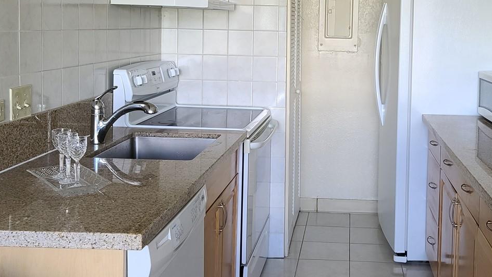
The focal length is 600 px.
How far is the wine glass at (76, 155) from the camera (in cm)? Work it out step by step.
Edge pixels: (85, 135), (75, 183)
Physical span ~ 15.1 cm
Apparent span = sqrt((85 - 75)**2 + (183 - 135)**2) = 49 px
Depth = focal length * physical span / apparent span = 600 * 15.1 / 49 = 184.9 cm
